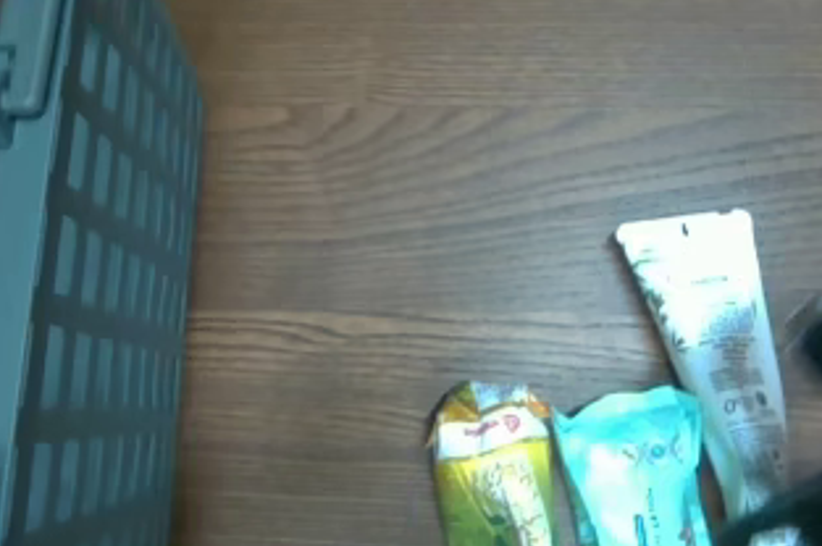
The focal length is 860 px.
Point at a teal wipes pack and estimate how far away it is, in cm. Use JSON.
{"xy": [631, 437], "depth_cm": 42.9}
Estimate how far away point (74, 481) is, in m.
0.30
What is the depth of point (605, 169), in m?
0.50
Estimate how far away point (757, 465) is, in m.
0.44
